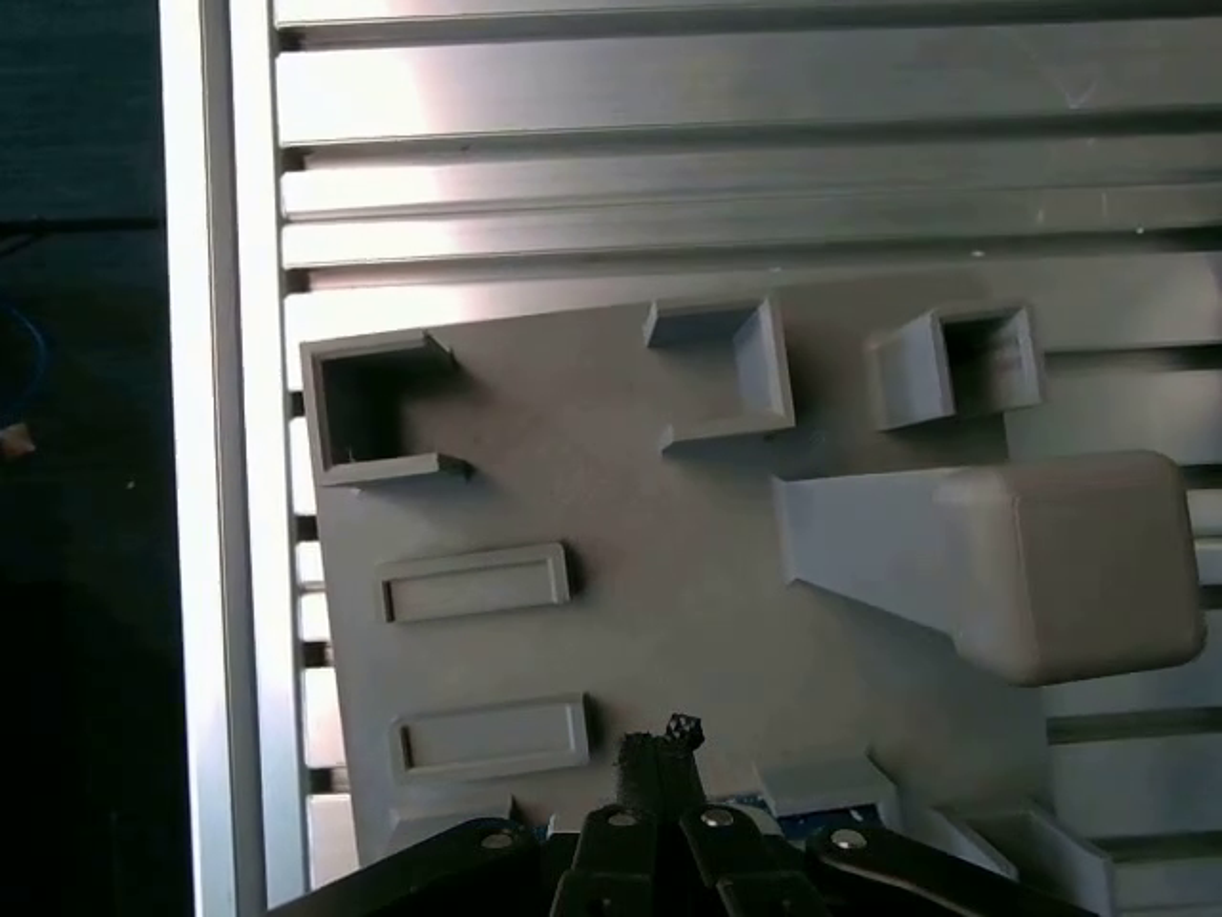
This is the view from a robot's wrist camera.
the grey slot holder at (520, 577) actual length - 2.2 inches
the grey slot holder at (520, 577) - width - 0.7 inches
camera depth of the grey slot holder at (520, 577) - 8.8 inches
